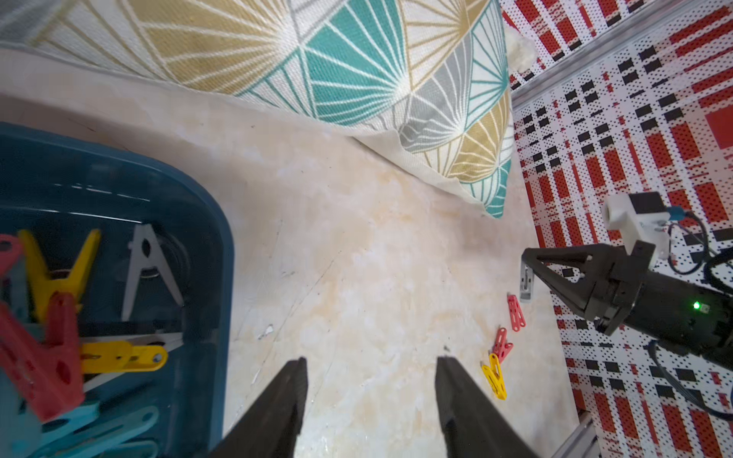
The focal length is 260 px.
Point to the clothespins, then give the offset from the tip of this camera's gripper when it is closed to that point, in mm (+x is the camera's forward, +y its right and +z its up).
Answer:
(118, 357), offset (37, -130, -13)

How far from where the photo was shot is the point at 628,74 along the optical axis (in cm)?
55.8

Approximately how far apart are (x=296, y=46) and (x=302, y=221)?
0.141 metres

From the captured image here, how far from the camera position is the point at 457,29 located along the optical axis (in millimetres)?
194

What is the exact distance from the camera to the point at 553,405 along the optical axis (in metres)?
0.472

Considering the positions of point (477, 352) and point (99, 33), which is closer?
point (99, 33)

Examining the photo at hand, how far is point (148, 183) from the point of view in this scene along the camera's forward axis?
146 millimetres

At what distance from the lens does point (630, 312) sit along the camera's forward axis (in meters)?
0.225

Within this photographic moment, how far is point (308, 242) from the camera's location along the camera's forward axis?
25.1 centimetres

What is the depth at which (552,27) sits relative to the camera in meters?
0.562

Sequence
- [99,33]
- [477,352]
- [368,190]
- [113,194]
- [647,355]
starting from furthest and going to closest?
[647,355] → [477,352] → [368,190] → [113,194] → [99,33]

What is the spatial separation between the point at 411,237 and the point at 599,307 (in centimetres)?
20.0

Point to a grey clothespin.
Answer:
(526,283)

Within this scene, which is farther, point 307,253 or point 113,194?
point 307,253

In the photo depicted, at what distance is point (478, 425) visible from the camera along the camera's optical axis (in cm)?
6.3

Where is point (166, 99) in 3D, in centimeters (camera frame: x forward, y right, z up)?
(20.4, -16.2, 9.4)

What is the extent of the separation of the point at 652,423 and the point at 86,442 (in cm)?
80.5

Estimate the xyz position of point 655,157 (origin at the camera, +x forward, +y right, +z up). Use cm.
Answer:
(51.7, 57.4, 13.1)

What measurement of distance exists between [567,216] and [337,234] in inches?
24.68
